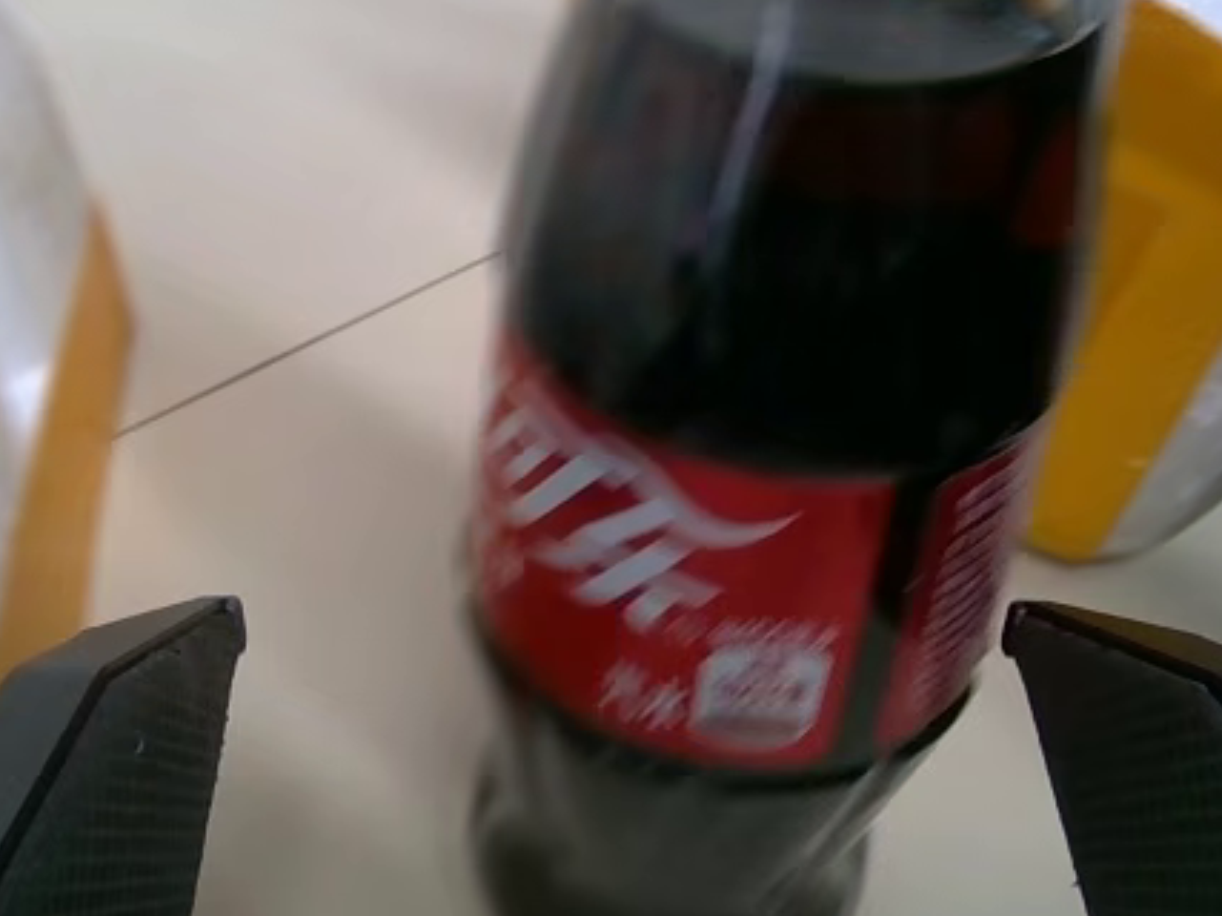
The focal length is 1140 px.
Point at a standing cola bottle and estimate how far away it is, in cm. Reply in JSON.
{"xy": [751, 462], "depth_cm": 8.3}
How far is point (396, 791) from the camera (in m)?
0.19
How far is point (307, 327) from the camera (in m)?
0.27
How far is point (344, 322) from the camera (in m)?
0.27
